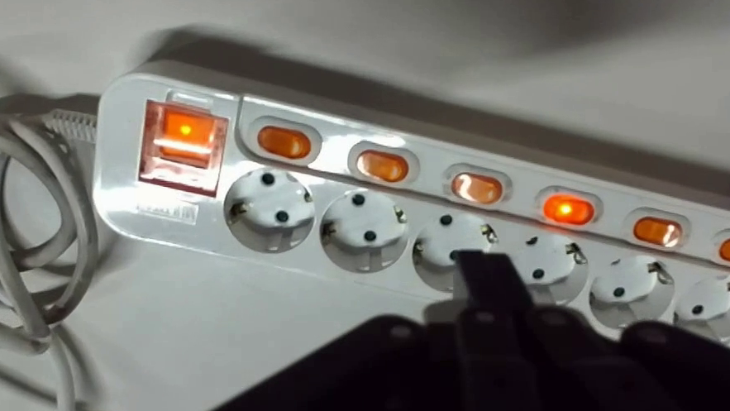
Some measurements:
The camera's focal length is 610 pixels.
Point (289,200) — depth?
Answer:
Roughly 277 millimetres.
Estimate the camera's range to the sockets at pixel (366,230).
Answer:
Roughly 282 millimetres.
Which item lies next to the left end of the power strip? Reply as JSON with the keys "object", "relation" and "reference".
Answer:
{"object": "coiled cable", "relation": "next to", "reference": "left end of the power strip"}
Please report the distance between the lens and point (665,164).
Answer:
Roughly 295 millimetres.
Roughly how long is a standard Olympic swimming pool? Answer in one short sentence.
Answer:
An Olympic swimming pool is 50 metres long.
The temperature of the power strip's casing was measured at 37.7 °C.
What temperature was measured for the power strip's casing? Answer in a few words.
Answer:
37.7 °C
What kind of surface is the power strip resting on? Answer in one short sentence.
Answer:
It is resting on a plain, pale surface.
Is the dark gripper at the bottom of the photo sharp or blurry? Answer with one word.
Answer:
Blurry
